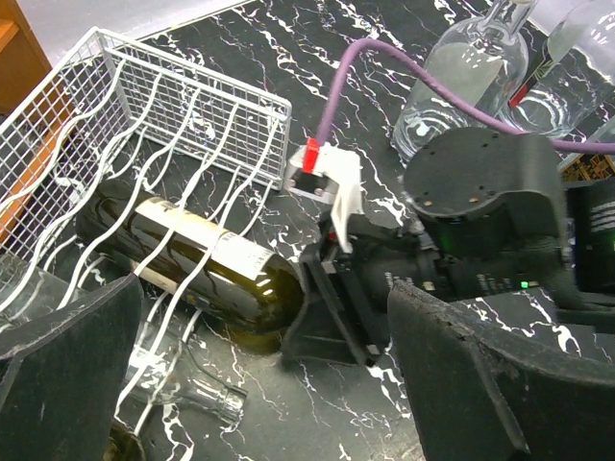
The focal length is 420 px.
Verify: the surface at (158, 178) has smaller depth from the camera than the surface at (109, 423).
Nope.
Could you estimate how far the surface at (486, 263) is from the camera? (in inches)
10 inches.
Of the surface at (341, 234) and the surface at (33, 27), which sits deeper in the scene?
The surface at (33, 27).
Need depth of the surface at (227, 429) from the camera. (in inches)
15 inches.
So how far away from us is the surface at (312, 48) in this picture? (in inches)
23 inches.
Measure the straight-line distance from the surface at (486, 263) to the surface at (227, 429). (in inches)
11 inches.
